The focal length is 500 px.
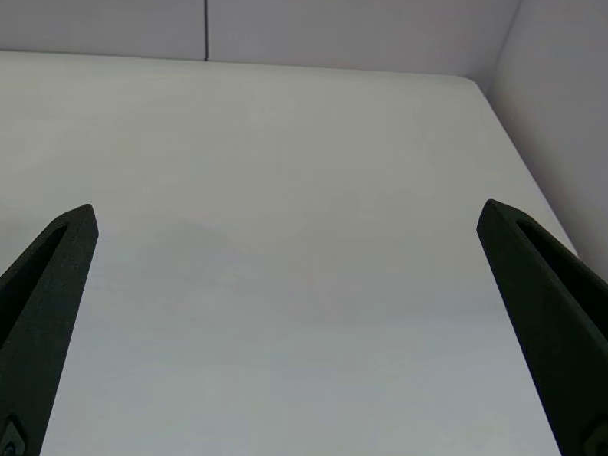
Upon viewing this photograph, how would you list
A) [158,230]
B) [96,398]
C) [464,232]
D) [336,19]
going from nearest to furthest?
[96,398] → [158,230] → [464,232] → [336,19]

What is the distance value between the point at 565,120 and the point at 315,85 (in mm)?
293

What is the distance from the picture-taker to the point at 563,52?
1.876 feet

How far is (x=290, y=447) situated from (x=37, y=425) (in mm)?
247

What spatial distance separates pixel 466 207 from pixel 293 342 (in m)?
0.24

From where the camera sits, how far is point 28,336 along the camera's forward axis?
78 millimetres

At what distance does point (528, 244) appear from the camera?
0.11m

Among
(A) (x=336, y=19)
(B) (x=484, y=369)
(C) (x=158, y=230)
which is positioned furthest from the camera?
(A) (x=336, y=19)

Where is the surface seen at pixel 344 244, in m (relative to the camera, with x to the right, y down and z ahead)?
(0.034, 0.015, 0.446)

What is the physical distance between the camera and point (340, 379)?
0.34 meters

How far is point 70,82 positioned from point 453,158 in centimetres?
48.3

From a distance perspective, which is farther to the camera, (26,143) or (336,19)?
(336,19)

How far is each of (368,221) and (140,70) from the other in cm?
39.9

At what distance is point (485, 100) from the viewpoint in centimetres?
68.9

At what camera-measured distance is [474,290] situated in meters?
0.42

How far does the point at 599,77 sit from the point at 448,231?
21.2 cm

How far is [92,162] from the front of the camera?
1.625ft

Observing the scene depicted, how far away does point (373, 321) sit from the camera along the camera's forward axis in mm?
385

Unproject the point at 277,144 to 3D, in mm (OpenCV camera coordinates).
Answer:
(-31, -93, 558)

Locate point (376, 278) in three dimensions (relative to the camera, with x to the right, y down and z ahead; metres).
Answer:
(0.058, 0.042, 0.420)

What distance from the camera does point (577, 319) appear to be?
0.09 m

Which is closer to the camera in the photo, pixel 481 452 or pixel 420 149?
pixel 481 452

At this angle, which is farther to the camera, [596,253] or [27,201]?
[596,253]
